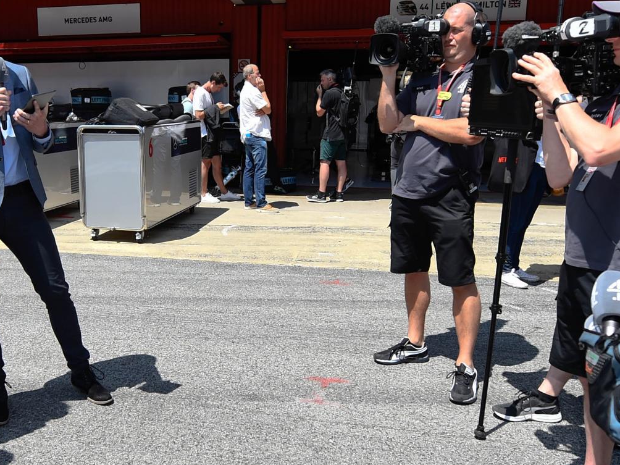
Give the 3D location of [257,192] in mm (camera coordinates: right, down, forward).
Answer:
(-803, -557, 10505)

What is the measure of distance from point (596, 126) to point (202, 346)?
9.96 feet

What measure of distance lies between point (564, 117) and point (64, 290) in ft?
8.35

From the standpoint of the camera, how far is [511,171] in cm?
343

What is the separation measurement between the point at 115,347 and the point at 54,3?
11.4m

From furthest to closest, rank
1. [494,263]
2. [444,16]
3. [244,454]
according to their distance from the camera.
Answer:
[494,263] > [444,16] > [244,454]

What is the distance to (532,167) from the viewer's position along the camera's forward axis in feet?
19.5

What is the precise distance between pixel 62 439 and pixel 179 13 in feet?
37.9

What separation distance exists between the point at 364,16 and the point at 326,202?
12.2 ft

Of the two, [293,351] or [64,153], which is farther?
[64,153]

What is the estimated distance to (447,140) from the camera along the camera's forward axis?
397cm

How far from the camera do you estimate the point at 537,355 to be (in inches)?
188

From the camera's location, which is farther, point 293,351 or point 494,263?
point 494,263

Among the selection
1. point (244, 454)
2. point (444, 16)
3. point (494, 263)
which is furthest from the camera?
point (494, 263)

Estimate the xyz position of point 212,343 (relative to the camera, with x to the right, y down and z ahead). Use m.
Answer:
(-0.68, 0.77, 4.86)

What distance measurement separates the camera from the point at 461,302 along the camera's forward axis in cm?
411

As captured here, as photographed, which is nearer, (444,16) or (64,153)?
(444,16)

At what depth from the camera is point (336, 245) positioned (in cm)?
804

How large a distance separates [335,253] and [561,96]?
512 centimetres

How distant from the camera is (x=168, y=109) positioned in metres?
11.1

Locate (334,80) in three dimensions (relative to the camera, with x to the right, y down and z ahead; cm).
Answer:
(32, -227, 1125)

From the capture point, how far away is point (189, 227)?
9.12 meters

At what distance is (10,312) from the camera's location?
17.9 ft
